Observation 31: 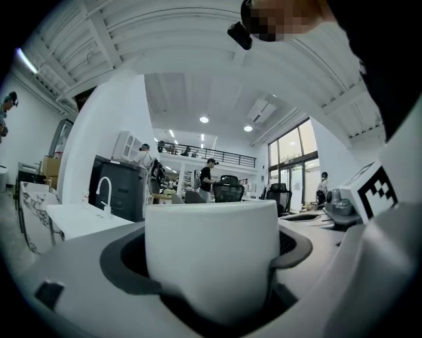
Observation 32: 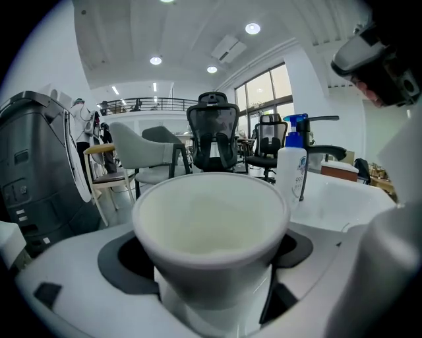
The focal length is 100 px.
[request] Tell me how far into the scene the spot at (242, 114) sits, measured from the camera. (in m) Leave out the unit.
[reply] 4.96
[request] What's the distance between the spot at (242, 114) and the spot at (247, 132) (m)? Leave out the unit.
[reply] 1.17
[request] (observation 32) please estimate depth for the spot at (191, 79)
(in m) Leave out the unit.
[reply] 4.37
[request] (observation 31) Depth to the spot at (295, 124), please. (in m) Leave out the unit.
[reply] 3.75
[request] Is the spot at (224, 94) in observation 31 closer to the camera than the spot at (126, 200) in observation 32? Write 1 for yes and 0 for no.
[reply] 0
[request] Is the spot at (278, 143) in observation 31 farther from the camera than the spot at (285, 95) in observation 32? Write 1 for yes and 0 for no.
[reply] 1
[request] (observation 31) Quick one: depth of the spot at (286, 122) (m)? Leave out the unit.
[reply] 3.99
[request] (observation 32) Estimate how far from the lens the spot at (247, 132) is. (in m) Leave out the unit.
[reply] 4.92
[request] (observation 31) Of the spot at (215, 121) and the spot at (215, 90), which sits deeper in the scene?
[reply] spot at (215, 121)
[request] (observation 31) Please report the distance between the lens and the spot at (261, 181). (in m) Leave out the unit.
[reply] 5.92
